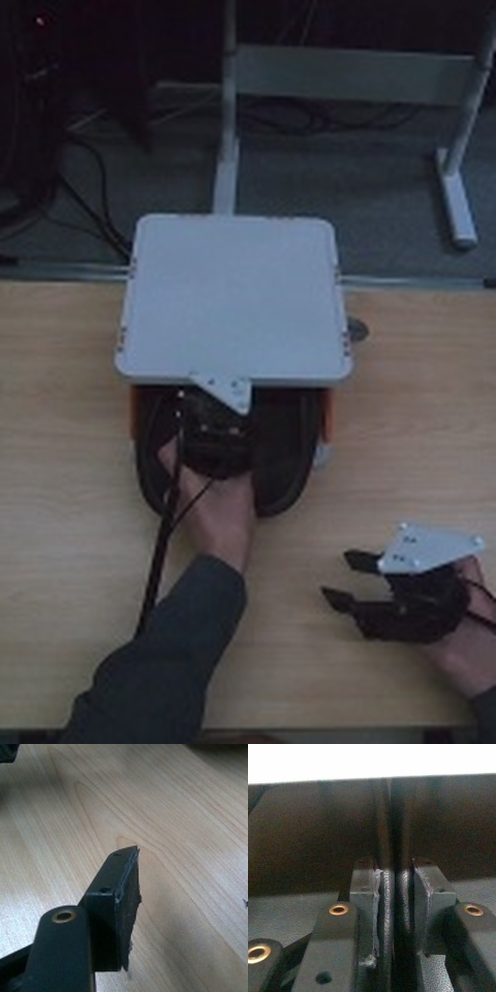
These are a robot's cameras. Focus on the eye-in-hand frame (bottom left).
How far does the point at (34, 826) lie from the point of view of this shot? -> Around 178 mm.
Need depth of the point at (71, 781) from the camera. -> Around 196 mm.
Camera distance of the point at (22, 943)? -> Around 138 mm.
